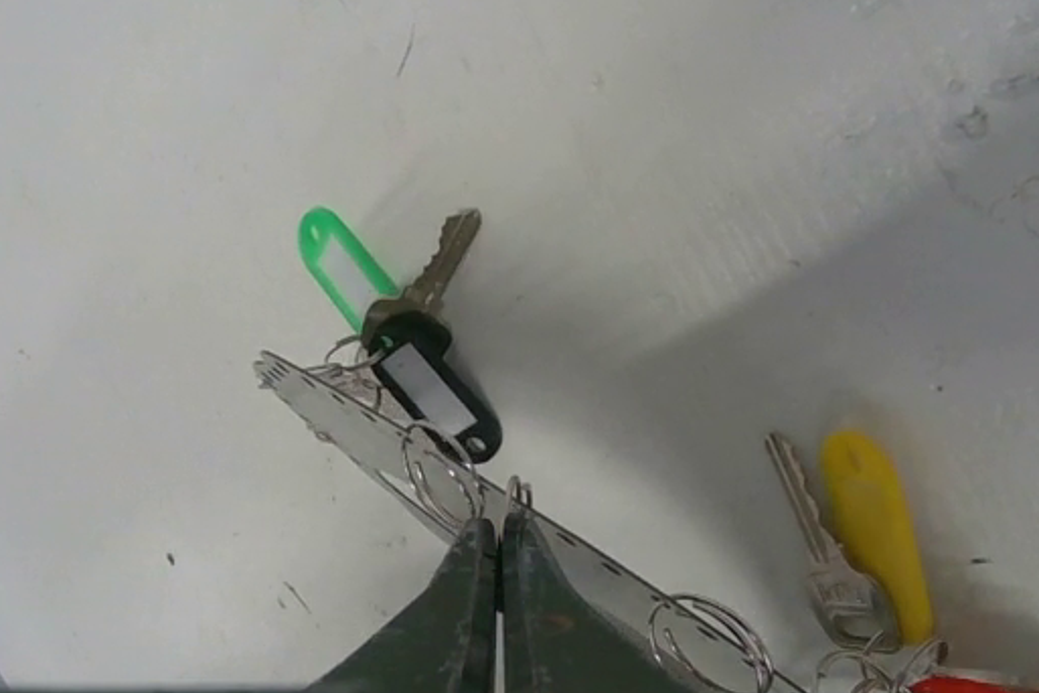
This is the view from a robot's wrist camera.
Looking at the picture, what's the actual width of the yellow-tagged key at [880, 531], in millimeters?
15 millimeters.

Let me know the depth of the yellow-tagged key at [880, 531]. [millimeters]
182 millimeters.

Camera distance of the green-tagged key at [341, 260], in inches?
10.3 inches.

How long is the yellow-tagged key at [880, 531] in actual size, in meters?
0.049 meters.

